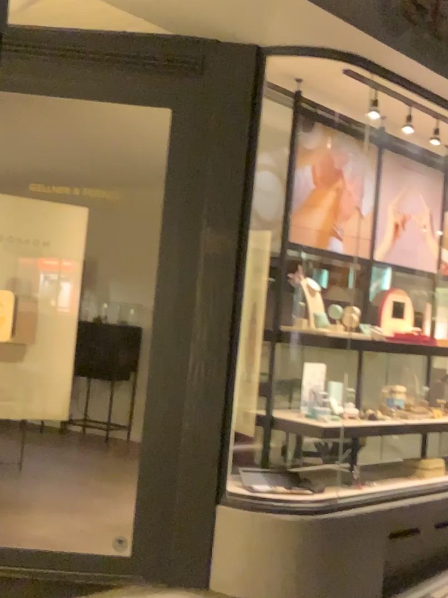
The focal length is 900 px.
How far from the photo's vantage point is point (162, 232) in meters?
3.94

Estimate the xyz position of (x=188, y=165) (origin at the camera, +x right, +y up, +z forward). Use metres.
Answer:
(-0.16, 0.58, 3.91)

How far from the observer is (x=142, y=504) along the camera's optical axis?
3844 millimetres

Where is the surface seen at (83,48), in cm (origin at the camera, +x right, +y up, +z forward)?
(-60, 107, 380)

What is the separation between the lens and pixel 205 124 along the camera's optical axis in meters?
3.89

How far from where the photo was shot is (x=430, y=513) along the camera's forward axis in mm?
4665

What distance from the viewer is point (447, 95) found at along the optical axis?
4335mm

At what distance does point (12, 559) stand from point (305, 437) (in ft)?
4.94

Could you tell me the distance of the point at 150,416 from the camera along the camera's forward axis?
151 inches

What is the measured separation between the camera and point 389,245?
4882 mm

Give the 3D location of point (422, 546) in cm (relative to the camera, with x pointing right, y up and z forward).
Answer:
(101, -126, 465)

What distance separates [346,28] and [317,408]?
1830mm

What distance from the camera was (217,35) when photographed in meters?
3.74

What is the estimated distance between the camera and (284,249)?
424cm
